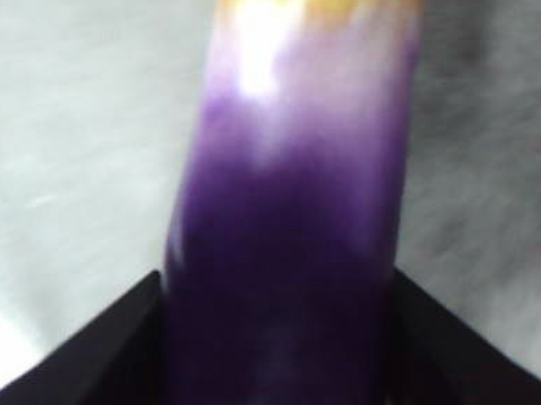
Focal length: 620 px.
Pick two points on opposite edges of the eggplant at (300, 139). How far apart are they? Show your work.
Actual size ≈ 3.2 cm
Opposite edges: (196, 129), (406, 151)
Size in pixels = √((406 − 196)² + (151 − 129)²) = 211 px
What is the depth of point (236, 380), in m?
0.087
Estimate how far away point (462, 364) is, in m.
0.083
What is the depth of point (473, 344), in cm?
8.8
